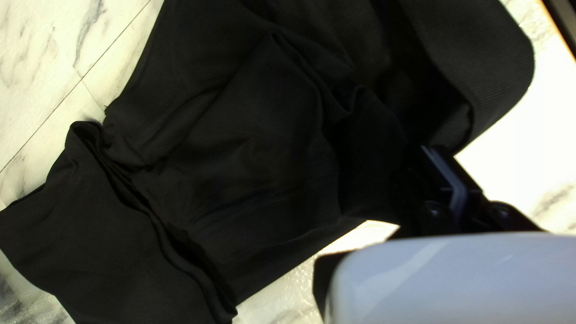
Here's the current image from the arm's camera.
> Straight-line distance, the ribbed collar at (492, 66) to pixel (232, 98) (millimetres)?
149 mm.
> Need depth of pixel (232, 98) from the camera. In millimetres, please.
219 mm.
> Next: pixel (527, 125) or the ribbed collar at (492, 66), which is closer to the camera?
The ribbed collar at (492, 66).
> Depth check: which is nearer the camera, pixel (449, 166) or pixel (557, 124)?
Pixel (449, 166).
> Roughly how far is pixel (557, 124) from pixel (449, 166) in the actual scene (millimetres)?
110 mm.
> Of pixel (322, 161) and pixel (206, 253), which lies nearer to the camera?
Pixel (322, 161).
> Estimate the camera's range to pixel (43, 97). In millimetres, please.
323 mm.
